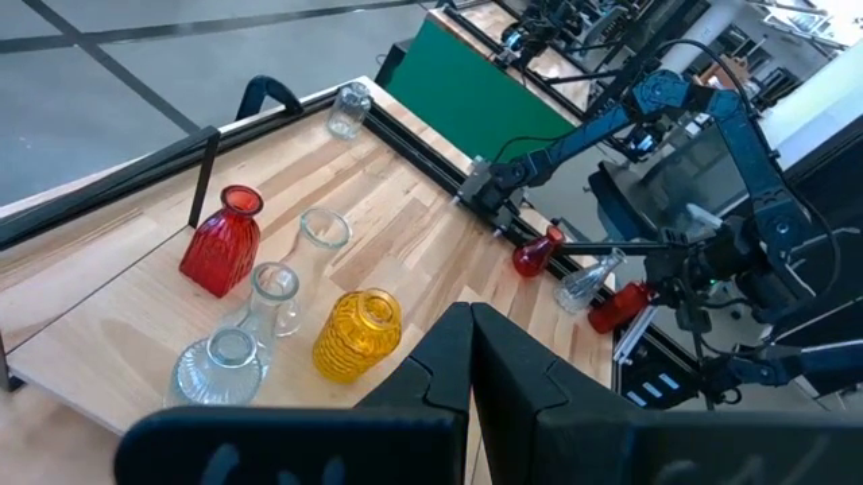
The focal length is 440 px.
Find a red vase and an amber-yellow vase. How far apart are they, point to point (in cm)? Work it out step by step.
Red vase: at (217, 262), depth: about 41.9 cm
Amber-yellow vase: at (360, 334), depth: about 40.2 cm
Difference across the image: about 15.6 cm
Depth difference = 41.9 - 40.2 = 1.7 cm
Total distance = sqrt(difference across the image^2 + depth difference^2) = sqrt(15.6^2 + 1.7^2) = 15.7 cm
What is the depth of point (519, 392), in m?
0.065
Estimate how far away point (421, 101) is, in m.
1.858
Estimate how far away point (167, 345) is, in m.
0.387
